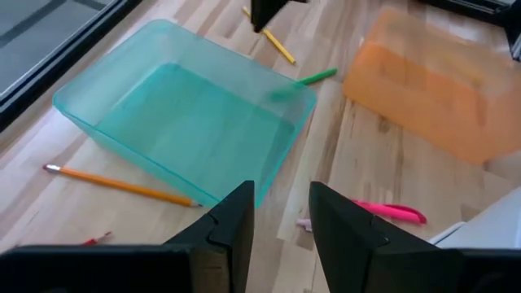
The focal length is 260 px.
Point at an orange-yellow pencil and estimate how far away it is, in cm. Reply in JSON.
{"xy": [122, 186], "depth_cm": 30.8}
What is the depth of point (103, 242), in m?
0.279
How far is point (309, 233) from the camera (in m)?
0.312
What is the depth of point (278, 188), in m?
0.336
